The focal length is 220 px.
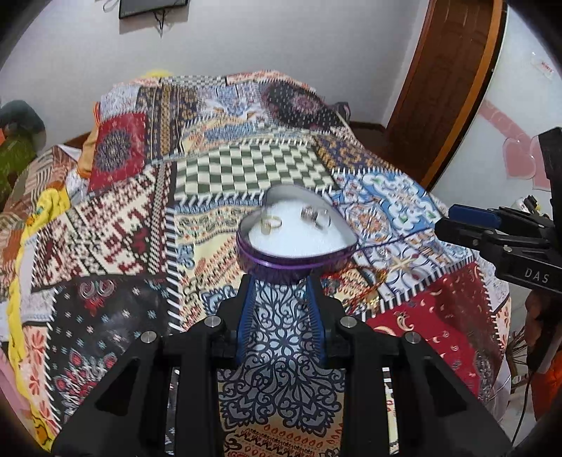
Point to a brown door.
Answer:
(453, 81)

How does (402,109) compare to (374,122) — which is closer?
(402,109)

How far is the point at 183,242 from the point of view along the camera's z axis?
0.19m

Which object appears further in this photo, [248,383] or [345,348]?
[248,383]

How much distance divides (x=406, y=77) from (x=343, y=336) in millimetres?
2286

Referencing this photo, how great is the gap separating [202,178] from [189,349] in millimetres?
214

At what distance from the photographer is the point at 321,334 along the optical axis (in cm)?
7.4

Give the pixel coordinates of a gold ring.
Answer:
[271, 223]

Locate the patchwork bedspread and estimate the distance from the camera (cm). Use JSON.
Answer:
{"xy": [116, 225], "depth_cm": 18.5}

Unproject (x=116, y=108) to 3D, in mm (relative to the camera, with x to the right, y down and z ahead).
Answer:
(-435, -311, 376)

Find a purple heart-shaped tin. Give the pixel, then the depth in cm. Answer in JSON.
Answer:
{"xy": [277, 264], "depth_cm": 15.6}

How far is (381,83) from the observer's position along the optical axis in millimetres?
1532

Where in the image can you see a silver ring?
(316, 215)

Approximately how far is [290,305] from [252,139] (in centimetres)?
25.3

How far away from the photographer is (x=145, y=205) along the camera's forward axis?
0.695 ft

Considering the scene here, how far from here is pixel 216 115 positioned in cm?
46.6

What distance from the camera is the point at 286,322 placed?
14.6 cm

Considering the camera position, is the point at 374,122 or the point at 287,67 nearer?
the point at 287,67

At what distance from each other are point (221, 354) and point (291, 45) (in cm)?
161.6

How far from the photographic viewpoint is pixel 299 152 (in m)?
0.31

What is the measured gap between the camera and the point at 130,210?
7.91 inches

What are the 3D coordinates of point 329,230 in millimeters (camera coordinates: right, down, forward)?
(44, 3, 194)
